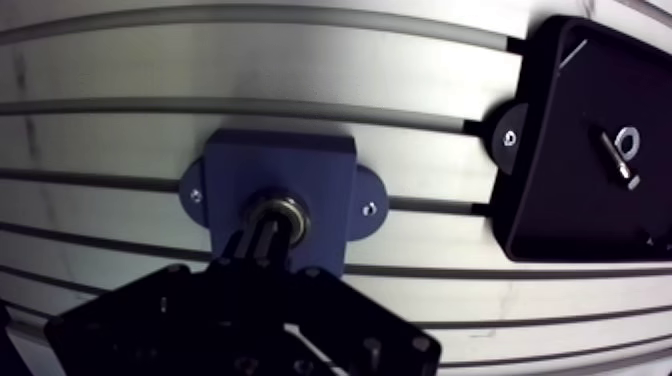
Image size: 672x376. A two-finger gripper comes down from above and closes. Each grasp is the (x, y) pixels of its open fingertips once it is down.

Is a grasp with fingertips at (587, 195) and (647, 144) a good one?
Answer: Yes

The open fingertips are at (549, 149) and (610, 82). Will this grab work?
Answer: No

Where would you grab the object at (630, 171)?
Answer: [[592, 170], [626, 137]]

